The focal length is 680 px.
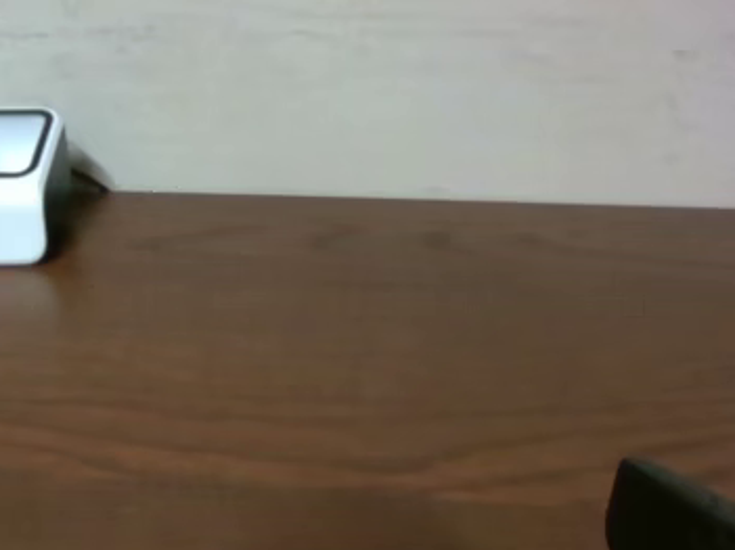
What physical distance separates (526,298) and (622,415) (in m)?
0.118

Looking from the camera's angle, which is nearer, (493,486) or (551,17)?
(493,486)

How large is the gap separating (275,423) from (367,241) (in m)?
0.223

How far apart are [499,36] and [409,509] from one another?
38.5 centimetres

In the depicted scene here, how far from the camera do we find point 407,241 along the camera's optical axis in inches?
21.64

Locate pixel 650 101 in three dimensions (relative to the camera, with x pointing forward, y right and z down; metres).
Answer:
(0.587, 0.218, -0.137)

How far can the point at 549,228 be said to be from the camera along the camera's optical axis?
592 mm

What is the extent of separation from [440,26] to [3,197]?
0.354 meters

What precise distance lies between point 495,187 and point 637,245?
0.120 metres

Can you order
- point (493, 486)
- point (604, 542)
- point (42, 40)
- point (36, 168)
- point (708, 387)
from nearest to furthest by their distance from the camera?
point (604, 542), point (493, 486), point (708, 387), point (36, 168), point (42, 40)

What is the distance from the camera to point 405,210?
60.2cm

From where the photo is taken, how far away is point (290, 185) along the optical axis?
60.5 centimetres

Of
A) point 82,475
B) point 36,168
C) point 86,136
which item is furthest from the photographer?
point 86,136

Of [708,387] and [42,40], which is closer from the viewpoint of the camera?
[708,387]

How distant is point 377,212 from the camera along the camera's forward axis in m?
0.594

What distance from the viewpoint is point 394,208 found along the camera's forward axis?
605 millimetres

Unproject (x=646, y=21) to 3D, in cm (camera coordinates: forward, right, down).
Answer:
(55.6, 20.4, -19.0)

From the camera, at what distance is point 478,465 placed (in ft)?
1.131

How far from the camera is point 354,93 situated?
0.568m

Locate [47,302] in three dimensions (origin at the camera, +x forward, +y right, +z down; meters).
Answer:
(0.430, -0.216, 0.018)

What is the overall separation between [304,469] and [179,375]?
0.328 feet

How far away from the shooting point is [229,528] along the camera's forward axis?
0.292m

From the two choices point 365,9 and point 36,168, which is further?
point 365,9
